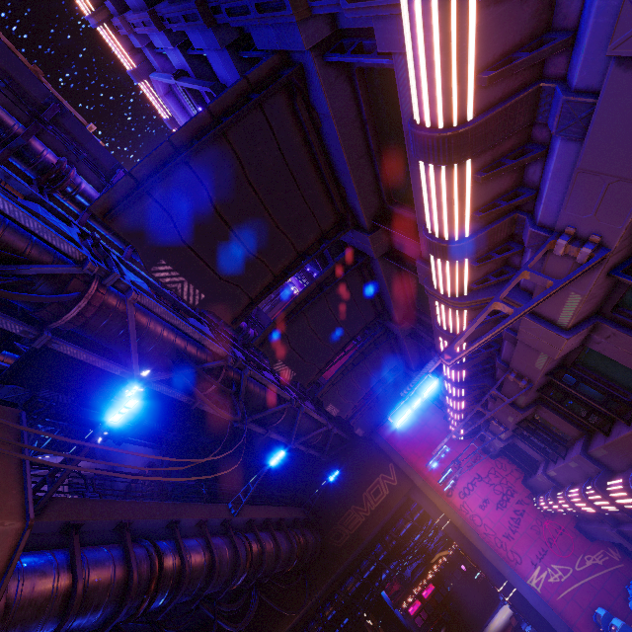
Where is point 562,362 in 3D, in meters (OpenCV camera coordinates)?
(5.49, 1.05, 7.04)

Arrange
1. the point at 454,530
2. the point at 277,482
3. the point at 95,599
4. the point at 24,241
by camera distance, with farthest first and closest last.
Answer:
the point at 277,482
the point at 454,530
the point at 95,599
the point at 24,241

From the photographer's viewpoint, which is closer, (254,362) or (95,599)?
(95,599)

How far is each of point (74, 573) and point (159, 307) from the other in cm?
627

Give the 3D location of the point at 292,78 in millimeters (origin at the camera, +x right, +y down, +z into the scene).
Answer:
(-399, -4081, 5430)

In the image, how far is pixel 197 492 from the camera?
23.1 meters

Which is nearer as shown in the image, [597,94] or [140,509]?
[597,94]

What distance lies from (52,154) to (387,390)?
1622 cm

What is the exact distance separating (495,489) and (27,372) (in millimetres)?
21799

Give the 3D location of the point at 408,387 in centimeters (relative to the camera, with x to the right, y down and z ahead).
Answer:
(112, 87, 382)

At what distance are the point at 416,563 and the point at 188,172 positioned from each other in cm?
5885

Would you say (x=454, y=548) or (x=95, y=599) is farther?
(x=454, y=548)

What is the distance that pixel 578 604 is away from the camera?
13.6m

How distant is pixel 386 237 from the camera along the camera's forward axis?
8.40 metres

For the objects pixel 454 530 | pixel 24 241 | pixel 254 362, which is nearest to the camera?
pixel 24 241

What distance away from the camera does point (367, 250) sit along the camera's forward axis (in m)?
8.76

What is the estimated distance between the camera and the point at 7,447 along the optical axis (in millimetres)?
5980

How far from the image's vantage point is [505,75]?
10.1ft

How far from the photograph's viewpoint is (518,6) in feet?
9.27

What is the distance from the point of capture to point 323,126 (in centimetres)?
624

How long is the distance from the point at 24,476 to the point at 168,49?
36.8ft

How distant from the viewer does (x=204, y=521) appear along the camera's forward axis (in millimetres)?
11781

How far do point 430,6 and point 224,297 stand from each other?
6.15m
